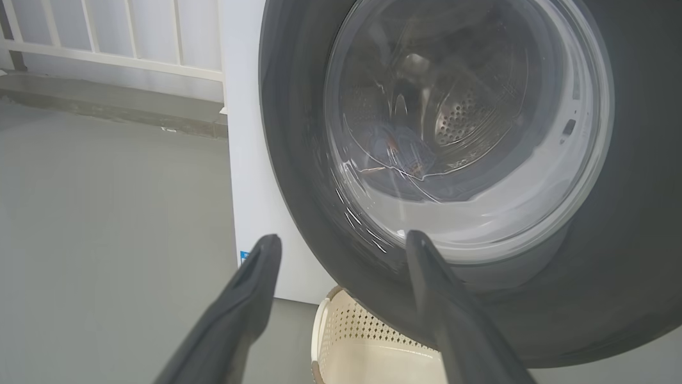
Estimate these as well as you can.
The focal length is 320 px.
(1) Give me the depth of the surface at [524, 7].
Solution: 0.341m
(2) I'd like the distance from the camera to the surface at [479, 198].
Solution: 0.485m
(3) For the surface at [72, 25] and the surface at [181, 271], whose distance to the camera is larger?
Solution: the surface at [72, 25]
